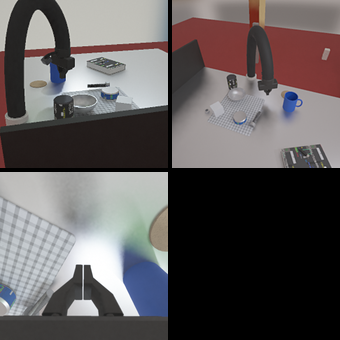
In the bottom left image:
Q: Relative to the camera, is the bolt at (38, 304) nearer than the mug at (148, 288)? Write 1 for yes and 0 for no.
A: 0
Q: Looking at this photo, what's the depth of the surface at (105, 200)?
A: 15.3 cm
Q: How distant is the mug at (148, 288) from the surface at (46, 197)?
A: 21.3 cm
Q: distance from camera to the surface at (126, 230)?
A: 17.9 cm
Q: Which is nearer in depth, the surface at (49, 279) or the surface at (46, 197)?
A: the surface at (46, 197)
